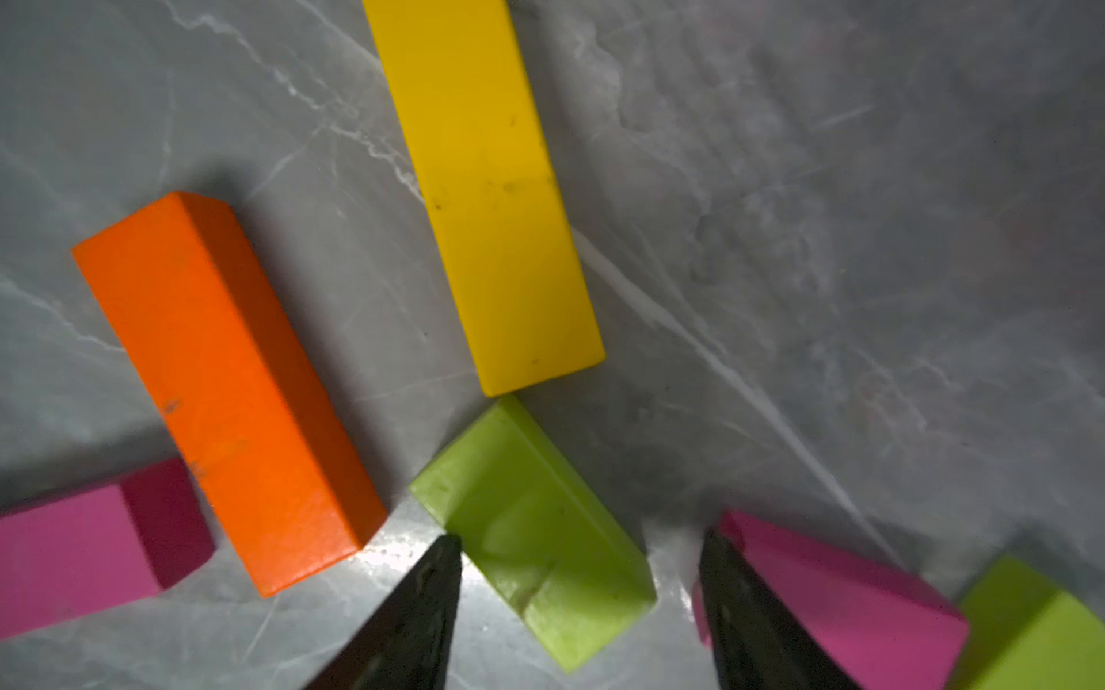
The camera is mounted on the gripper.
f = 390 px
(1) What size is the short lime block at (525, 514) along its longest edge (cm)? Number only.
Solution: 6.0
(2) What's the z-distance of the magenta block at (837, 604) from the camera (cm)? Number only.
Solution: 9.7
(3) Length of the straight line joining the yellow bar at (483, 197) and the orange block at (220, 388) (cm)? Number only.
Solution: 7.8
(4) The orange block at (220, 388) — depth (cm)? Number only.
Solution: 9.4
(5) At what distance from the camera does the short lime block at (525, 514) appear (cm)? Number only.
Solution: 9.3
